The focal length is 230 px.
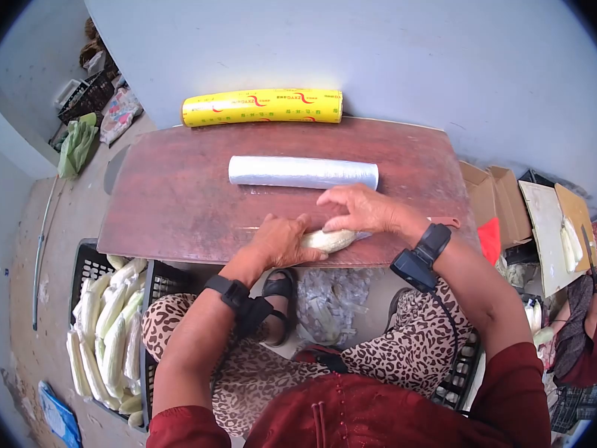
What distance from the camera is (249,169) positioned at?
439 mm

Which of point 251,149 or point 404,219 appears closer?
point 404,219

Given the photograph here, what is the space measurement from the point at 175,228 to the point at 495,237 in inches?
32.28

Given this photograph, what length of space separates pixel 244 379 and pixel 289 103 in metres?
0.569

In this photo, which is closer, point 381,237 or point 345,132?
point 381,237

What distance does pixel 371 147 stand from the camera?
1.724 feet

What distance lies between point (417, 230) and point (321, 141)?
344 mm

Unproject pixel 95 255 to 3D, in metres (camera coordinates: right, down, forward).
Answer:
(-0.630, 0.093, 0.499)

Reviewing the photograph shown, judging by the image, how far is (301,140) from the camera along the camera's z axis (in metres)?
0.539

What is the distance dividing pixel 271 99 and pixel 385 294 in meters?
0.643

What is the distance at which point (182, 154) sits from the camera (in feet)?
1.751

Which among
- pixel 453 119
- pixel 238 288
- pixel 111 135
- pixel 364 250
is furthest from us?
pixel 111 135

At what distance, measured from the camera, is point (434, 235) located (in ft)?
0.867

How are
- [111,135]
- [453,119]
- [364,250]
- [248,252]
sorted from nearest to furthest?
1. [248,252]
2. [364,250]
3. [453,119]
4. [111,135]

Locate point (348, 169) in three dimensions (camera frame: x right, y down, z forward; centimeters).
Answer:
(9.8, -10.6, 43.2)

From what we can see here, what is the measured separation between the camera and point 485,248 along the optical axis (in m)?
0.464

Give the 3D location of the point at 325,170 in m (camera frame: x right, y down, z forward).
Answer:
(0.053, -0.105, 0.436)

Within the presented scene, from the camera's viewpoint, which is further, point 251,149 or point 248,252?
point 251,149

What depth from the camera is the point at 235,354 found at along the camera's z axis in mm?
310

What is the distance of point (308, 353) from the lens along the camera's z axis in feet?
1.629

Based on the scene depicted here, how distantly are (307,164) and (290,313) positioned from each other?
1.402 feet

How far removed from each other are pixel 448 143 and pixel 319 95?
39.6cm

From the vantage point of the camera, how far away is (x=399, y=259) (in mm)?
283
